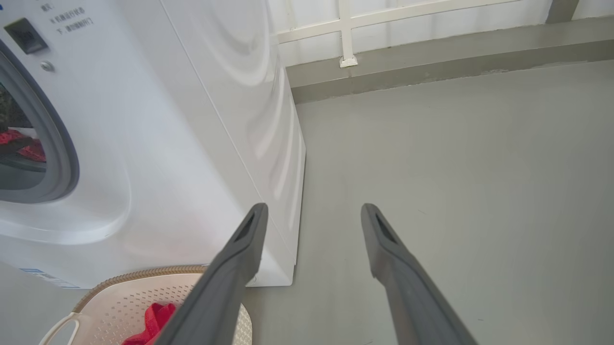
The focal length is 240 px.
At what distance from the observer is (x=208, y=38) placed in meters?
0.226

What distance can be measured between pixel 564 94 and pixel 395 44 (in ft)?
1.761

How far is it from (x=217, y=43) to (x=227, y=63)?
2.3 cm

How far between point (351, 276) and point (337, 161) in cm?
30.2

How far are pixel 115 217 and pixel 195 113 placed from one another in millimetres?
223

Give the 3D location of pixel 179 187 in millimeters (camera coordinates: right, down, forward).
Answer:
(-132, 18, 242)

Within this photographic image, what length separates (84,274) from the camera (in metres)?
0.435

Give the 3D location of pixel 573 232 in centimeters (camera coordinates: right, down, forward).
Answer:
(46.1, 10.9, 39.0)

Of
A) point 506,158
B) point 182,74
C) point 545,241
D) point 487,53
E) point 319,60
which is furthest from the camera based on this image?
point 319,60

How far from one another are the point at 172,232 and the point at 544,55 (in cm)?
108.4

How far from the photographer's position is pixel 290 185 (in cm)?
47.9

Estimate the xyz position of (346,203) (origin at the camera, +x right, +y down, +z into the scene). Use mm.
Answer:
(88, 77, 544)

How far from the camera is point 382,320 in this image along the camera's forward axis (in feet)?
1.227

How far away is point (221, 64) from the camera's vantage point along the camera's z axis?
0.814ft

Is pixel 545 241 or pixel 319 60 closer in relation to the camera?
pixel 545 241

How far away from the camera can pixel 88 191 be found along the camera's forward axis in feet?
0.921

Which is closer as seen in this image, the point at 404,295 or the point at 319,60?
the point at 404,295

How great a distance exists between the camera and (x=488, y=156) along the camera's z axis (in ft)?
1.753

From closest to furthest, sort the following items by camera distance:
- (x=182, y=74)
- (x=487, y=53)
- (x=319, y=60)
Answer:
(x=182, y=74) → (x=487, y=53) → (x=319, y=60)

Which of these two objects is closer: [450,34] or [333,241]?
[333,241]

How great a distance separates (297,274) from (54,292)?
1.980 ft

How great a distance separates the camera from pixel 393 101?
0.754 metres

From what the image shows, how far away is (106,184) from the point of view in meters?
0.263
